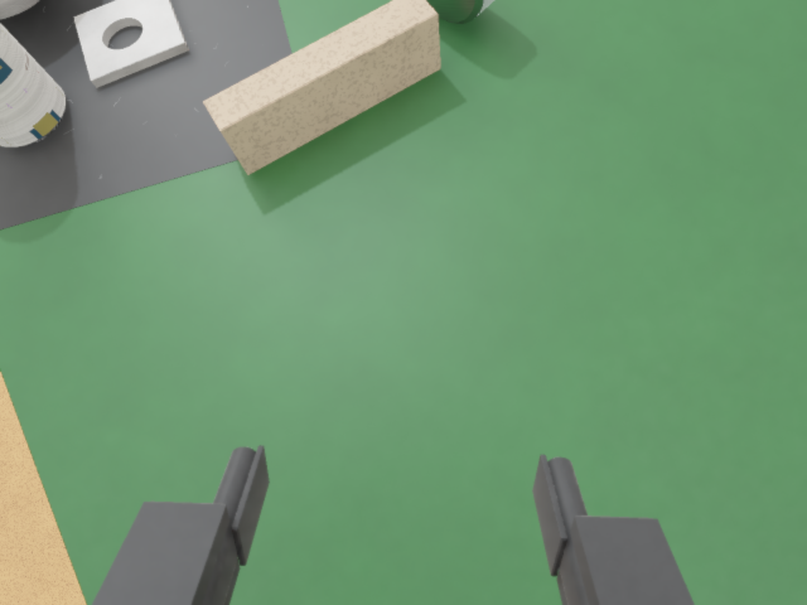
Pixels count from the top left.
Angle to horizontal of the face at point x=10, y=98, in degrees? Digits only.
90
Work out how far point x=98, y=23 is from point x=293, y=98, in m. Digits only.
0.228
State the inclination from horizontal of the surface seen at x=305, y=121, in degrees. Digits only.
90
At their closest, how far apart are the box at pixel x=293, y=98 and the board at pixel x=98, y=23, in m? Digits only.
0.110
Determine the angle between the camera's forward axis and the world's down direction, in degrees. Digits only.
22
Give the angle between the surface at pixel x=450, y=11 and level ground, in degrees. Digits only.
90
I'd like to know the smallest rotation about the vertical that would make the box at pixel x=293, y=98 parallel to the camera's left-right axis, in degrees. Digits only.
31
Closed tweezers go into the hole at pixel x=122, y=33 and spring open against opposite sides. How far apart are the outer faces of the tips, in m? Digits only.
0.035
